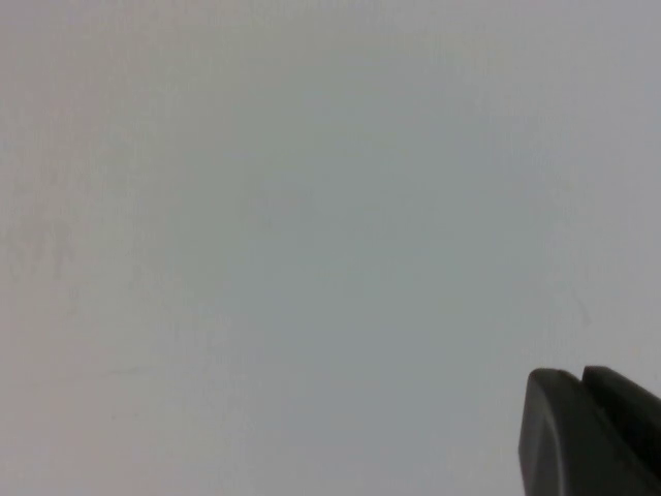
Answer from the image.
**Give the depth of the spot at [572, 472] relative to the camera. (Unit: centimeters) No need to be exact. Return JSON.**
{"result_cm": 8}

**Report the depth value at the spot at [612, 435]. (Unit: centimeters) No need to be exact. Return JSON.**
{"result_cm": 9}

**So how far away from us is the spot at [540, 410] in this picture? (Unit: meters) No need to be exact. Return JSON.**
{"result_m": 0.11}

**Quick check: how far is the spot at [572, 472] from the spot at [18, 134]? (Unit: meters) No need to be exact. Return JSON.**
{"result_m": 0.37}

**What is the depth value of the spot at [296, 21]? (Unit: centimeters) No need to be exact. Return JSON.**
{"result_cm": 36}

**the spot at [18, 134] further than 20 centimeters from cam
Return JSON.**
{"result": true}

